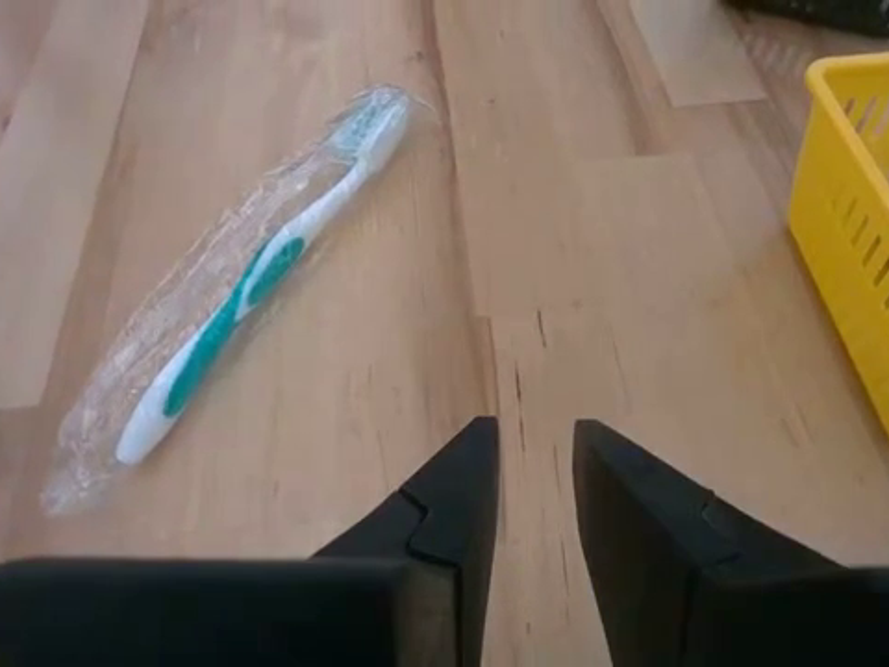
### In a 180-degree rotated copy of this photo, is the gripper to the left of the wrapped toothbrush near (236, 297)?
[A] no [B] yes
[B] yes

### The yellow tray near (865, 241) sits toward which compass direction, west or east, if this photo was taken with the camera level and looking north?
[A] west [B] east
[B] east

